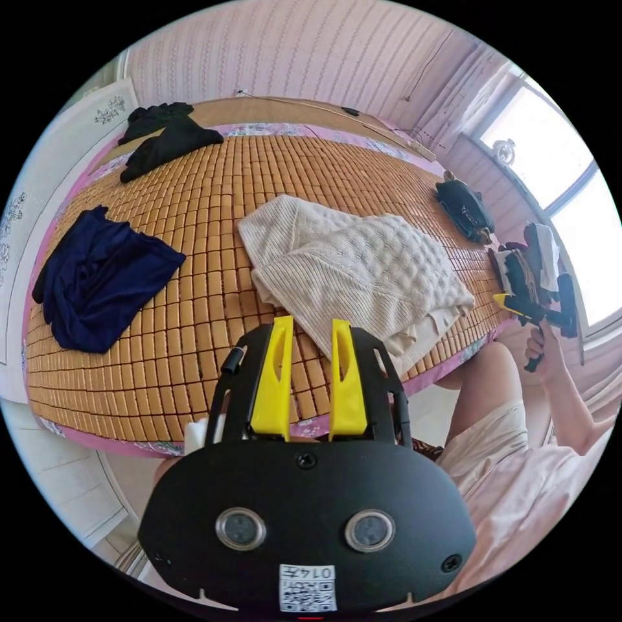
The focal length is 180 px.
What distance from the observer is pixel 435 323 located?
320 mm

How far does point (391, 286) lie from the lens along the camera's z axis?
267 mm

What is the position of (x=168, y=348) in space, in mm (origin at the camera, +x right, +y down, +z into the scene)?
(-203, 43, 204)

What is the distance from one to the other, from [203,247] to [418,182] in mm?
826

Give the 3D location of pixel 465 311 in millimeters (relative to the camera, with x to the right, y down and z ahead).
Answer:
(369, -15, 352)

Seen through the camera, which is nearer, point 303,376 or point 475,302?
point 303,376

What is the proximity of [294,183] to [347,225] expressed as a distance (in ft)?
0.594

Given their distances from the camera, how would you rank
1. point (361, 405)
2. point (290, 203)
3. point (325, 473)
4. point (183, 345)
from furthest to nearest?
point (290, 203)
point (183, 345)
point (361, 405)
point (325, 473)

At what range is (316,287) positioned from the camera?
0.245m

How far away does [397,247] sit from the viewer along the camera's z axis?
268mm

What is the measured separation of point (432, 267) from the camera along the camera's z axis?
28.9cm

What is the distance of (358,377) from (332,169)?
56.2cm

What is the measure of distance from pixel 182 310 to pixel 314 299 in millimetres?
193

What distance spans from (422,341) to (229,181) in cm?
52.5

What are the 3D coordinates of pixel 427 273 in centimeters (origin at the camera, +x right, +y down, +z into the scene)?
(20.0, -7.7, 28.0)

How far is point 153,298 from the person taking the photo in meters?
0.215

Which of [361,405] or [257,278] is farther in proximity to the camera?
[257,278]

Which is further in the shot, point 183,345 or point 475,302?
point 475,302

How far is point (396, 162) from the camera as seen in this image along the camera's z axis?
1.900 feet

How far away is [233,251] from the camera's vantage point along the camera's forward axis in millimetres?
270

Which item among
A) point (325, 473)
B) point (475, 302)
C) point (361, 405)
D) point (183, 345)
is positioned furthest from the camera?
point (475, 302)

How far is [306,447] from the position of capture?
0.049 metres

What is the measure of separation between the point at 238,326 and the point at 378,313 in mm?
202
